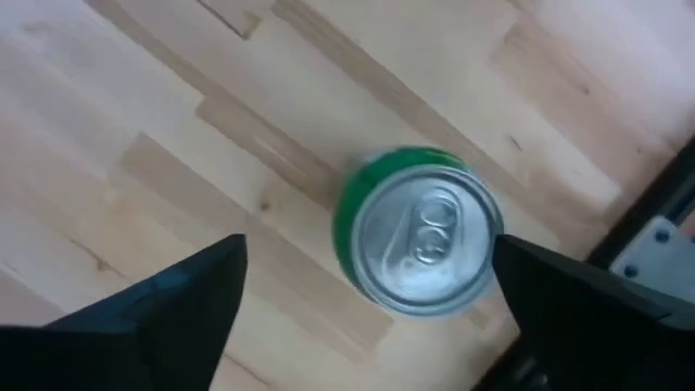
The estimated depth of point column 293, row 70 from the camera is 229 millimeters.
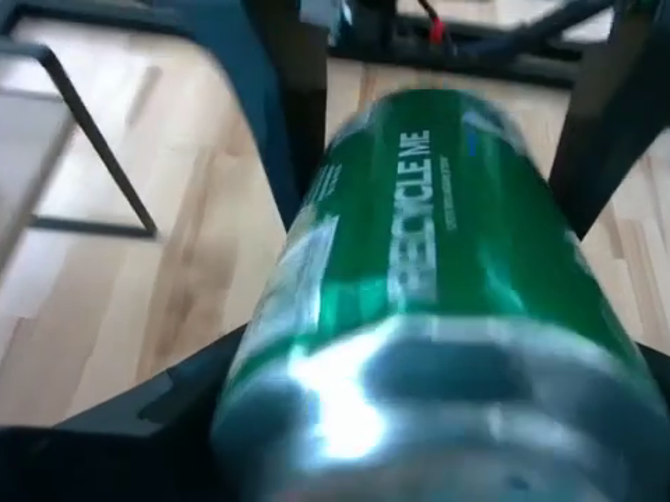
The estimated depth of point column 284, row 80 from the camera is 114 millimeters.
